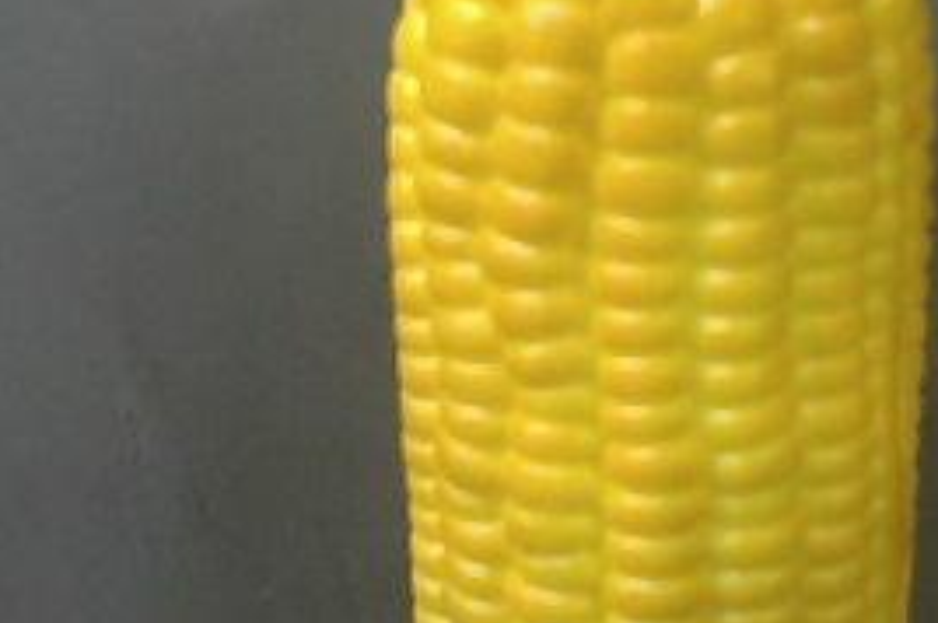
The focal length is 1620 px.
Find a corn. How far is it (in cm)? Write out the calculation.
Position in the image: (663, 467)
Edges: (400, 432), (918, 432)
Apparent size = 918 - 400 = 518 px
True size ~ 4.7 cm
Distance = focal length * true size / apparent size = 1620 * 4.7 / 518 = 14.7 cm
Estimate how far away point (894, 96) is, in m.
0.14
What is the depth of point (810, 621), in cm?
14.2
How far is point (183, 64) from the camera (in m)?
0.18
